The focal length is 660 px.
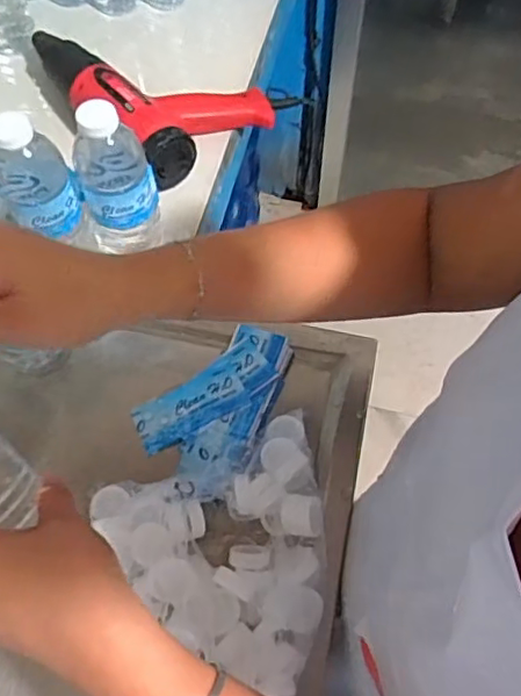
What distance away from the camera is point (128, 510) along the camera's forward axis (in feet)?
1.691

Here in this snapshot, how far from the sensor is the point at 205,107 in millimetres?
748

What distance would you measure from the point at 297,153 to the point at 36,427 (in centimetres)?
125.8

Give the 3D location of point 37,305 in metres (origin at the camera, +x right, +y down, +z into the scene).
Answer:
(-0.112, -0.022, 0.336)

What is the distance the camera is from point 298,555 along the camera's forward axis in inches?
19.96

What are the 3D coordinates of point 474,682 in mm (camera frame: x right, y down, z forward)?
(85, 133, 259)

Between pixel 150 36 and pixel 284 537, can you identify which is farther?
pixel 150 36

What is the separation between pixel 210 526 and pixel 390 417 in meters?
1.041

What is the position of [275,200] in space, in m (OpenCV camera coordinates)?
(0.042, -0.402, 1.784)

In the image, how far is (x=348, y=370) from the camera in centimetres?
59.5

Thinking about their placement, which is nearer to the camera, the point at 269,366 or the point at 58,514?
the point at 58,514

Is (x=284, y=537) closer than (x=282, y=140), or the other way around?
(x=284, y=537)

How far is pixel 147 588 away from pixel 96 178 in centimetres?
32.6

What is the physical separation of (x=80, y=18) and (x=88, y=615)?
0.800 metres

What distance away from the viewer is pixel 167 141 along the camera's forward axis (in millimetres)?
687

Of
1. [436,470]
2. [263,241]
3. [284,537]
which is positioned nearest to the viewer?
[436,470]

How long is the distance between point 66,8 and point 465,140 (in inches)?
56.42

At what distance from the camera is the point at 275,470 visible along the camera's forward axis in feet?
1.752

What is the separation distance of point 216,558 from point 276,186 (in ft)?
4.501

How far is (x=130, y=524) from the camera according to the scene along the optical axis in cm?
50.5

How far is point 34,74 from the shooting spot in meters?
0.833

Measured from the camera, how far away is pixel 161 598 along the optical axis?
494 millimetres

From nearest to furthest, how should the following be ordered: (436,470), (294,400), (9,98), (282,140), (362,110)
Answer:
(436,470)
(294,400)
(9,98)
(282,140)
(362,110)
